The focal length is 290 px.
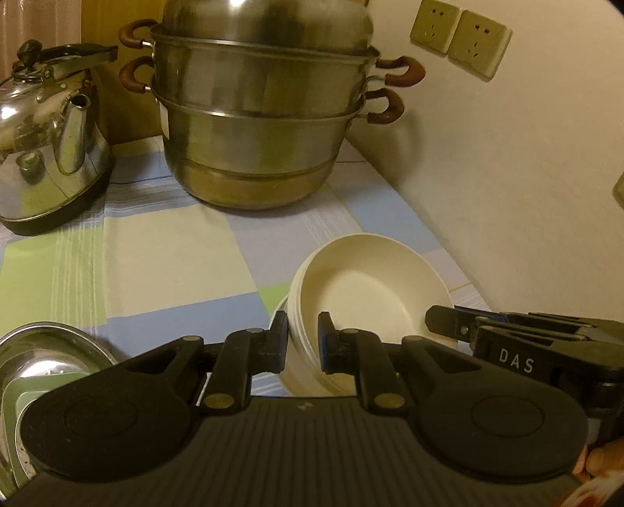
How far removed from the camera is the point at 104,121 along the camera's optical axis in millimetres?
330

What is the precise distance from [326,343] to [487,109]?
38.7 centimetres

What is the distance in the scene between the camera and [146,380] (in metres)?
0.062

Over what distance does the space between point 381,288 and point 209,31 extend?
282 mm

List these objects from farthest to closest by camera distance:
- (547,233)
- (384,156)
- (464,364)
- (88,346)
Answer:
1. (384,156)
2. (547,233)
3. (88,346)
4. (464,364)

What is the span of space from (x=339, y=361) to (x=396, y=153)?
0.470 metres

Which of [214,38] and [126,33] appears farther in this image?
[126,33]

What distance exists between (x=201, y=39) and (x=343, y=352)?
28.6 centimetres

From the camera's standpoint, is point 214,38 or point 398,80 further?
point 398,80

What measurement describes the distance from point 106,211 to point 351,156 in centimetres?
43.6

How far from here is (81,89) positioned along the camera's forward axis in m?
0.245

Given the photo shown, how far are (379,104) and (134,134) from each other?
0.457 m

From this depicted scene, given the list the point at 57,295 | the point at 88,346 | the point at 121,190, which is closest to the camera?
the point at 88,346

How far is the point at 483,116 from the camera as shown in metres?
0.316

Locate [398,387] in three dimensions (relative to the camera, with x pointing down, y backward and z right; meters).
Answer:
(0.035, -0.065, 0.024)

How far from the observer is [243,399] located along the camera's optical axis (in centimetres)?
6.0

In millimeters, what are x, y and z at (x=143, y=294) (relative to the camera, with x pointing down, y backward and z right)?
(50, -275, -172)

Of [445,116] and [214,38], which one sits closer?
[214,38]

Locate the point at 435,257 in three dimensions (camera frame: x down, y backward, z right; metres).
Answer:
(0.015, -0.404, 0.198)

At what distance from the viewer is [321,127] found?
1.006 ft

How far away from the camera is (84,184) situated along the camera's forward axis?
0.303 meters

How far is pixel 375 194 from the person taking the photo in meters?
0.472

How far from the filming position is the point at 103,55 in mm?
249
